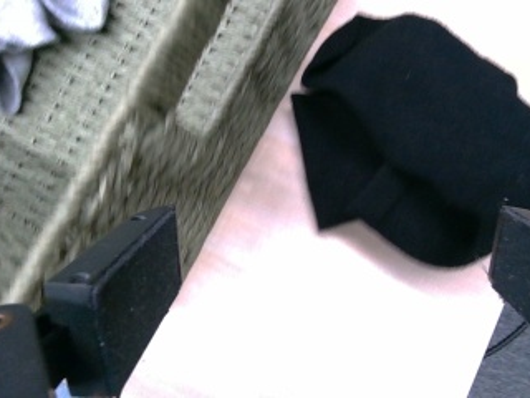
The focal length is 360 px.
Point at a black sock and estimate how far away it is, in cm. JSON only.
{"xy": [424, 141], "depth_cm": 19.6}
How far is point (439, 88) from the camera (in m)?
0.198
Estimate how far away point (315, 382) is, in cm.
20.0
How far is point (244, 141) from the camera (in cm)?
20.0
